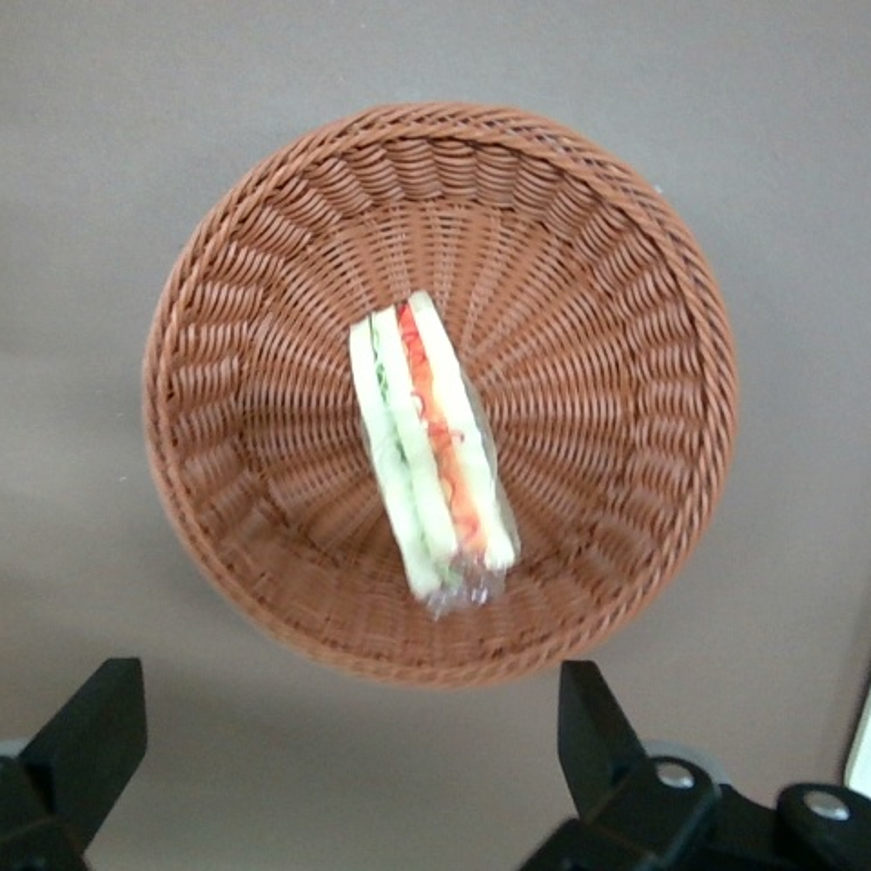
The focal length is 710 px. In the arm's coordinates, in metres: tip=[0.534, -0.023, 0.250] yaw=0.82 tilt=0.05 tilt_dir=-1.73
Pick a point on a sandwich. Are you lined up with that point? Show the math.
Sandwich: at (432, 449)
Where the gripper would land: (393, 501)
Error right in the image ~ 0.017 m
Error up in the image ~ 0.021 m
Image right, in the arm's axes = (cos(yaw), sin(yaw)) = (cos(0.82), sin(0.82)) = (0.682, 0.731)
Image up, in the arm's axes = (-sin(yaw), cos(yaw)) = (-0.731, 0.682)
Move = error right * image right + error up * image up = 0.017 * (0.682, 0.731) + 0.021 * (-0.731, 0.682) = (-0.004, 0.027) m
New position = tip + move = (0.534, -0.023) + (-0.004, 0.027) = (0.530, 0.004) m
Distance to move = sqrt((-0.004)**2 + 0.027**2) = 0.027 m
Lined up (within 0.02 m)? 0.027 >= 0.02, so no
